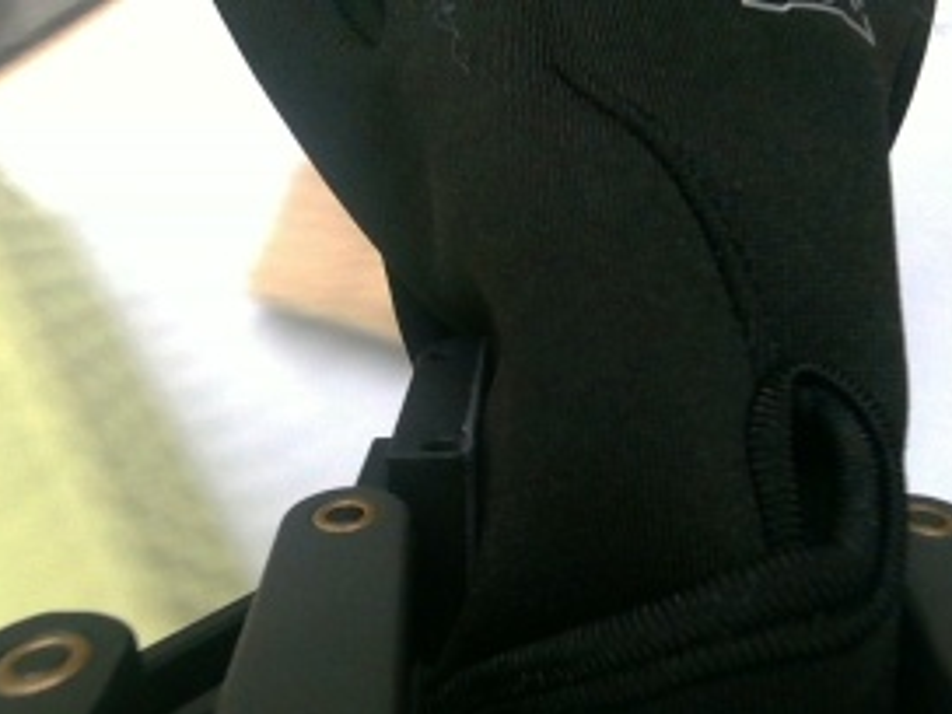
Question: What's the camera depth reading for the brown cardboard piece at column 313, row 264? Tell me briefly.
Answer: Around 24.9 cm.

